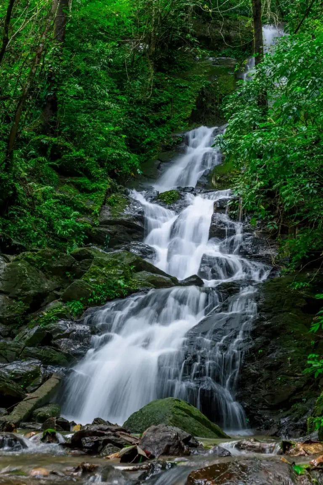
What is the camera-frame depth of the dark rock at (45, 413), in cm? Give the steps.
Edge pixels: (31, 419), (60, 408)
Actual span across the line of sight ~ 43.1 cm
Apparent span = sqrt((60 - 31)**2 + (419 - 408)**2) = 31 px
Focal length ~ 410 px
Distance from the camera = focal length * actual span / apparent span = 410 * 43.1 / 31 = 570.0 cm
